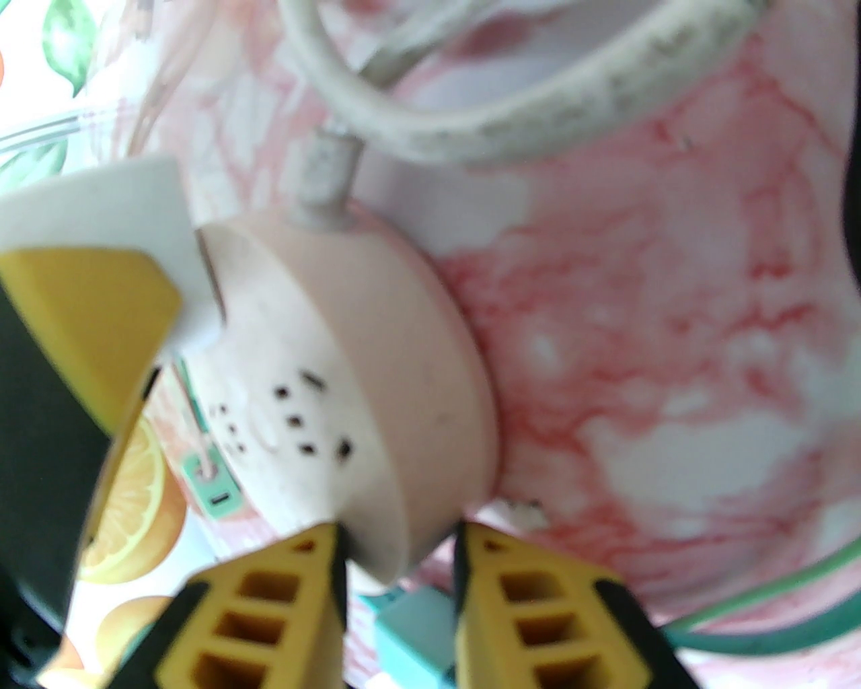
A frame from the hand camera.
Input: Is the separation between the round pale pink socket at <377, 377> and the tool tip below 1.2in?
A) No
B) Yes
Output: A
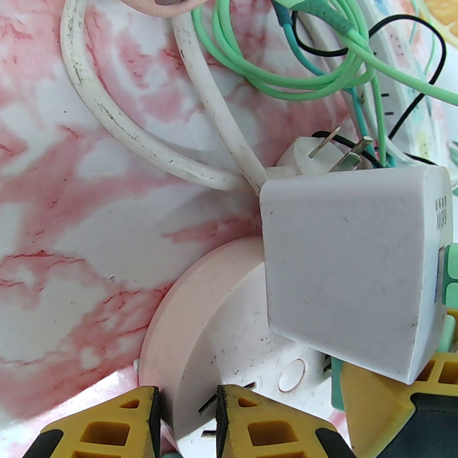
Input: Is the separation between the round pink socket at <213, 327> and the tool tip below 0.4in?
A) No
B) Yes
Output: A
